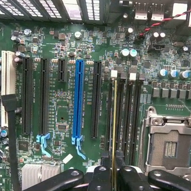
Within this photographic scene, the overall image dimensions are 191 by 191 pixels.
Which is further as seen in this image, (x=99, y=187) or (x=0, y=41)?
(x=0, y=41)

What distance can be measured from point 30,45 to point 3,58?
0.033 meters

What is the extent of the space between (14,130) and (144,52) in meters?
0.179

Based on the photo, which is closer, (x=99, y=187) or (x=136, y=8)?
(x=99, y=187)

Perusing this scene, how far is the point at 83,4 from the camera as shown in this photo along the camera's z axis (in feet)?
0.492

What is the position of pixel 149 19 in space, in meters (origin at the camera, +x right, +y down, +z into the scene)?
(0.060, -0.085, 0.185)

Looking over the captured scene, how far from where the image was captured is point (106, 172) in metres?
0.105

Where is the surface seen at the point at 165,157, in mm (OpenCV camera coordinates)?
(87, 77, 201)

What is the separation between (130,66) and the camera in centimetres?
19.8

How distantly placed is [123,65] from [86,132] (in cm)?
9.3

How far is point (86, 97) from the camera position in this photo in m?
0.202

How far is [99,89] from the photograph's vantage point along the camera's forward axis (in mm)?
191

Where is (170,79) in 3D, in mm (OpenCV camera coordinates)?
(90, -19, 197)

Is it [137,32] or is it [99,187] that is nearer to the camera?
[99,187]

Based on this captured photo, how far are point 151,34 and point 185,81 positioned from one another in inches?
2.73

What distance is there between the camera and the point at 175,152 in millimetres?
202

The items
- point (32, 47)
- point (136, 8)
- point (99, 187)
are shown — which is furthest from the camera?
point (32, 47)

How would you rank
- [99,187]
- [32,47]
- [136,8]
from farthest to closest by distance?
[32,47]
[136,8]
[99,187]

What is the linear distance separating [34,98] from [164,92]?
15.5cm

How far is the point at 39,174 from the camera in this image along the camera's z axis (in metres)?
0.203

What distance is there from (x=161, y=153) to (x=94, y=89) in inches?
4.51

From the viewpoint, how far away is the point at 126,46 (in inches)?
7.74

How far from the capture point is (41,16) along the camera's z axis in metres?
0.183
